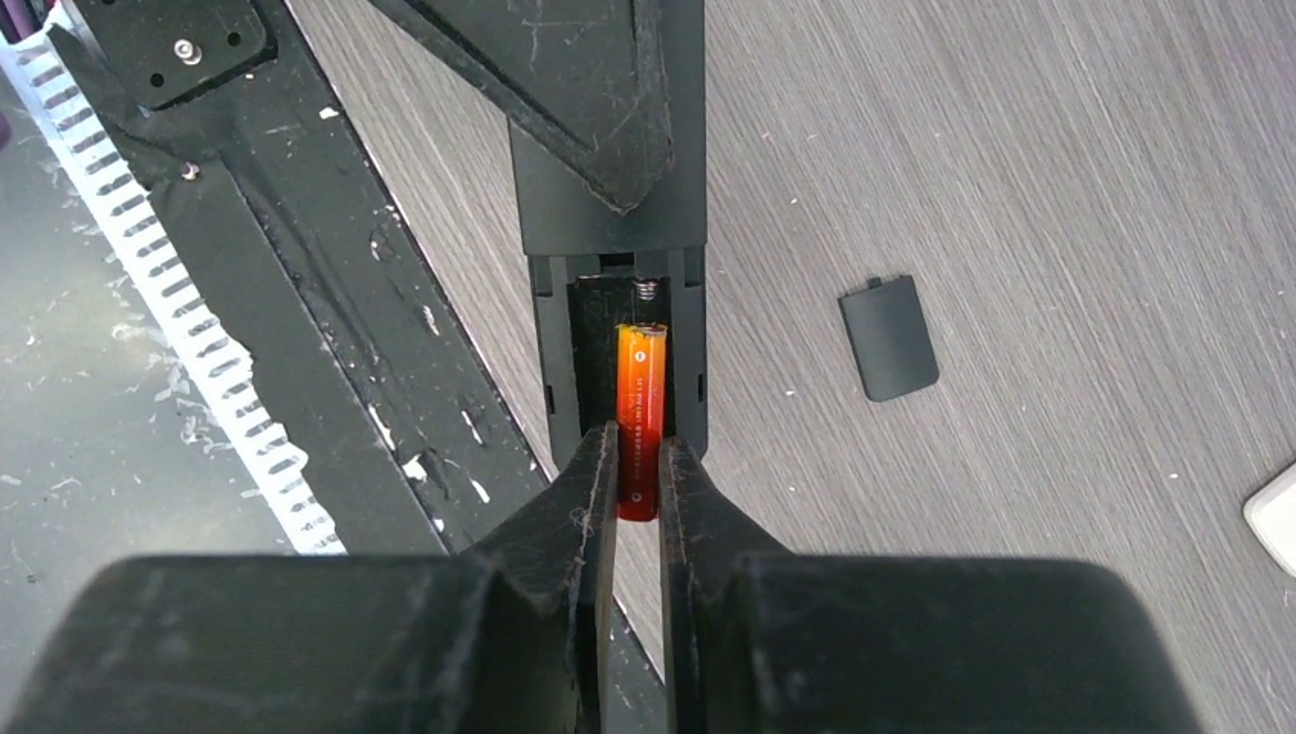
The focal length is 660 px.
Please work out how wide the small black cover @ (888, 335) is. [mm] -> about 38 mm
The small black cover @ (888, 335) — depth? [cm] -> about 32.8 cm
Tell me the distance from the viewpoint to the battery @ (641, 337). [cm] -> about 13.4 cm
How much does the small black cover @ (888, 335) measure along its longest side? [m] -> about 0.059 m
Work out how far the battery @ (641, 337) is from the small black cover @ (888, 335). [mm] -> about 229 mm
